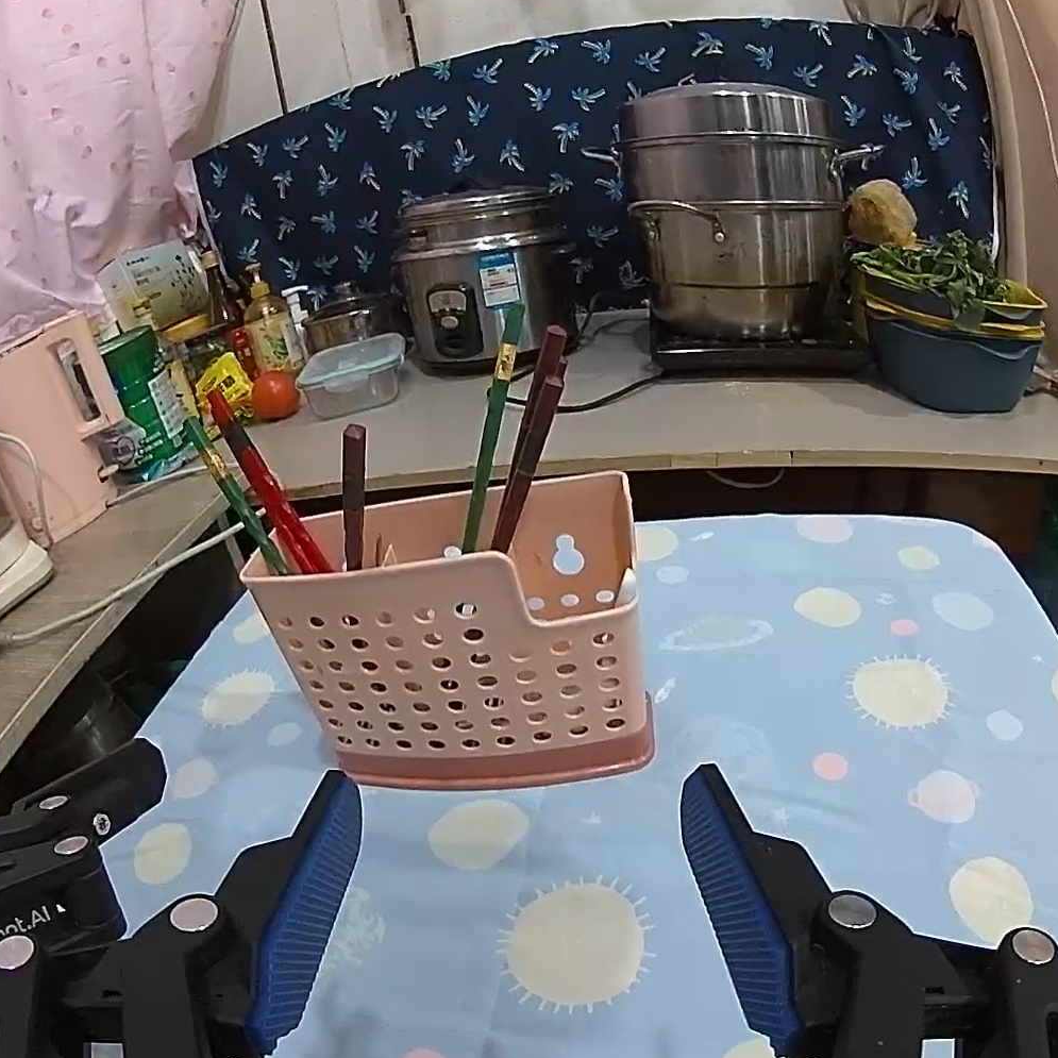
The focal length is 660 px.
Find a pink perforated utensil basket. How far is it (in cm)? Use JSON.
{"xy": [442, 670], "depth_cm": 31.3}
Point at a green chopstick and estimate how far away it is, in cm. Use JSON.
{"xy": [195, 431], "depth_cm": 30.1}
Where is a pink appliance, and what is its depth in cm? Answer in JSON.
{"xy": [40, 397], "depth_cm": 57.5}
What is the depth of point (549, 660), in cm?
30.6
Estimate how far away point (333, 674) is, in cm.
32.9
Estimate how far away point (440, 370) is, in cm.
94.7
